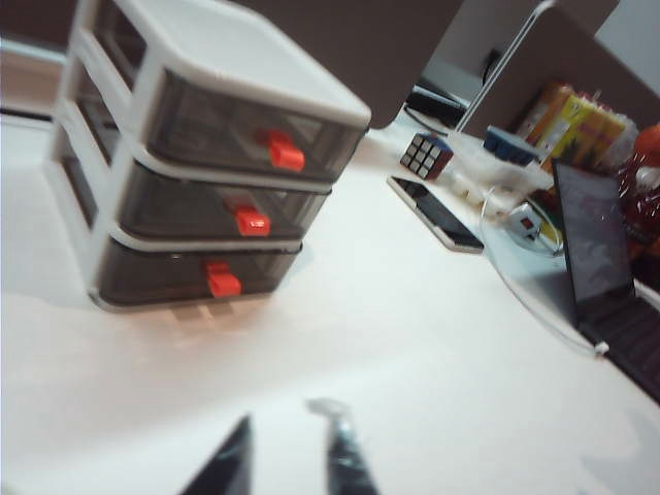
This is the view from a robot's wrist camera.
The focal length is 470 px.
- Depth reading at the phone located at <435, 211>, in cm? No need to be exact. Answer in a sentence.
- I'd say 66 cm.
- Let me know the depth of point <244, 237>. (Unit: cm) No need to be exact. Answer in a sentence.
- It's about 30 cm away.
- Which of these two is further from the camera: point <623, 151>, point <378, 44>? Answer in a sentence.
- The more distant is point <623, 151>.
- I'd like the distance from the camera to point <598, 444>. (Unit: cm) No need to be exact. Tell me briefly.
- Around 40 cm.
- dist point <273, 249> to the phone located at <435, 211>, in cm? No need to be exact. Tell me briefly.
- ~39 cm
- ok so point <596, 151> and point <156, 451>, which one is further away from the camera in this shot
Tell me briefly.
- Looks like point <596, 151>.
